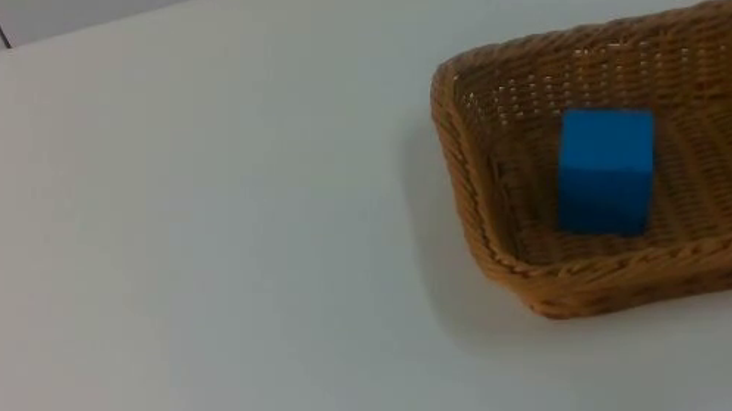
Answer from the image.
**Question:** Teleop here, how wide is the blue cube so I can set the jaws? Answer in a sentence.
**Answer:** Side to side, the width of the blue cube is about 49 mm.

